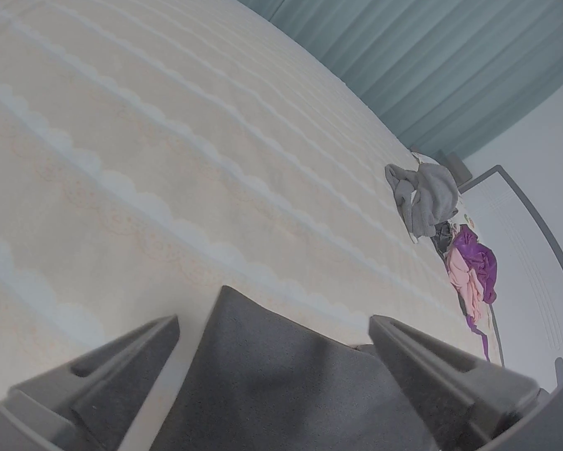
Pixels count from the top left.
Between the spot at pixel column 249, row 207 and the spot at pixel column 291, row 19, the one that lies farther from the camera is the spot at pixel column 291, row 19.
The estimated depth of the spot at pixel column 219, row 312 from the camera is 11.0 centimetres.
When the spot at pixel column 244, row 186 and the spot at pixel column 375, row 105 are compared by camera distance, the farther is the spot at pixel column 375, row 105.
Along the camera's viewing axis, the spot at pixel column 423, row 204 is 38.3 centimetres out.
